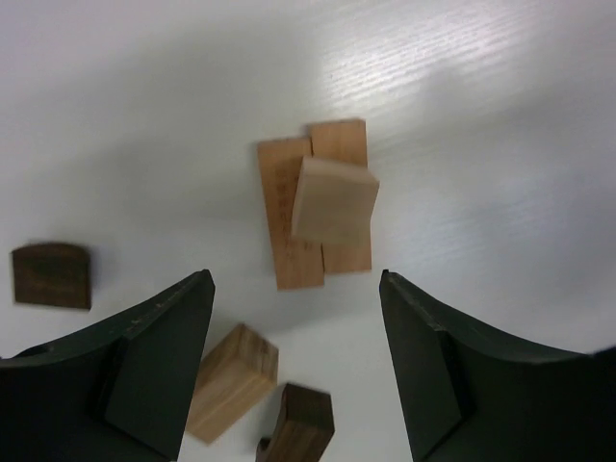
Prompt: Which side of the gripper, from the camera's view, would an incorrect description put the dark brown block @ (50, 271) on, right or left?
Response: Right.

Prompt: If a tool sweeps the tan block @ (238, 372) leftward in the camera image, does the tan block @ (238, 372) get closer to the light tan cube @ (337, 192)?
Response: No.

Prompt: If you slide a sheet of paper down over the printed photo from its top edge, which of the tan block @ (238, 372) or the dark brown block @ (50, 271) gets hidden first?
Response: The dark brown block.

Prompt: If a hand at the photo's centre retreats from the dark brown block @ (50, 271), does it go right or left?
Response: Right.

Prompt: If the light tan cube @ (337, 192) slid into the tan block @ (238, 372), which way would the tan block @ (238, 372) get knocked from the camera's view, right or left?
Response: Left.

